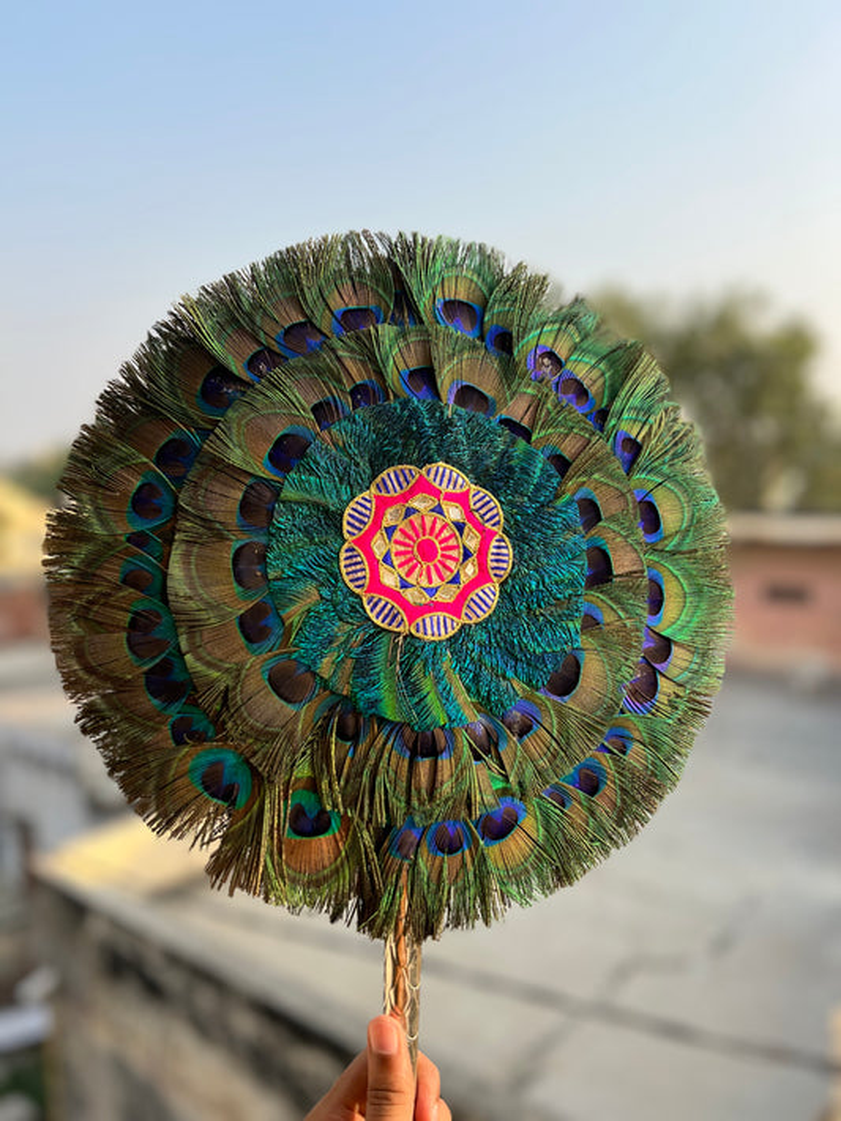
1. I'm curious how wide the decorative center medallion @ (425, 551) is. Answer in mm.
83mm
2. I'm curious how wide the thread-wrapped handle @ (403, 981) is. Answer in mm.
18mm
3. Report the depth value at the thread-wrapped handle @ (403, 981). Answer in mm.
645mm
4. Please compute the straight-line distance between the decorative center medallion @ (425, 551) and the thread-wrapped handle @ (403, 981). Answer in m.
0.223m
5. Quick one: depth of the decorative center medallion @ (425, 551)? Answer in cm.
60.4cm
